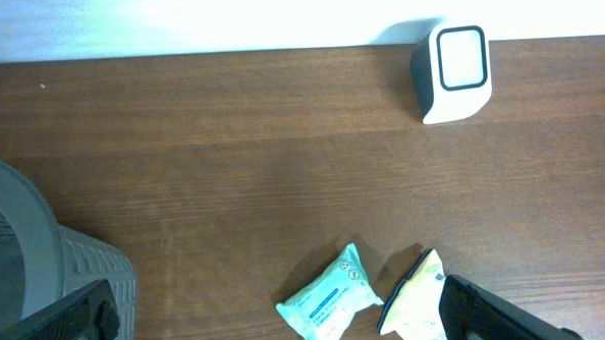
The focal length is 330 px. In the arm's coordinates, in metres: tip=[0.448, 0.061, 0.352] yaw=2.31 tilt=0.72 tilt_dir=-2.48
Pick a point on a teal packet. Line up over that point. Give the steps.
Teal packet: at (318, 310)
Where the gripper would land: (259, 273)
Offset right in the picture: about 0.075 m
Offset up in the picture: about -0.044 m
Picture right, in the arm's axes = (cos(yaw), sin(yaw)) = (cos(2.31), sin(2.31)) = (-0.674, 0.739)
Picture up, in the arm's axes = (-sin(yaw), cos(yaw)) = (-0.739, -0.674)
Move = offset right * picture right + offset up * picture up = 0.075 * (-0.674, 0.739) + (-0.044) * (-0.739, -0.674) = (-0.018, 0.085) m
Goal = tip + move = (0.448, 0.061) + (-0.018, 0.085) = (0.430, 0.146) m
Distance to move = sqrt((-0.018)^2 + 0.085^2) = 0.087 m
Lined up to begin with (within 0.02 m)? 0.087 >= 0.02, so no
